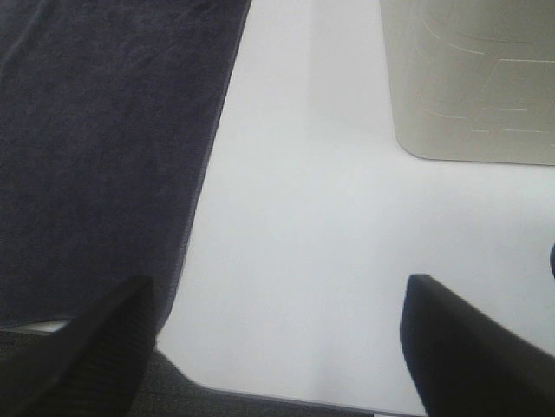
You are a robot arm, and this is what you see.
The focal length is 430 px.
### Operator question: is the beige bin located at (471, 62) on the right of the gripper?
yes

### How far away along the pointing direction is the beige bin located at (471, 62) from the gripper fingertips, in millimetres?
220 mm

